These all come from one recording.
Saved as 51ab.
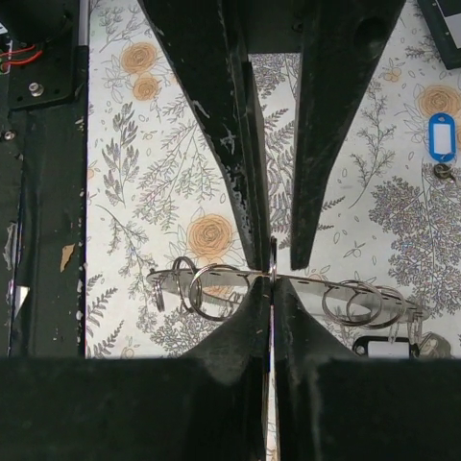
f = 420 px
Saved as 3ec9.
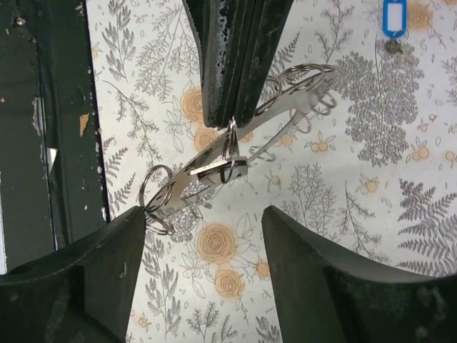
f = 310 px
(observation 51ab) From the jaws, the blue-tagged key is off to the right as seen in the photo.
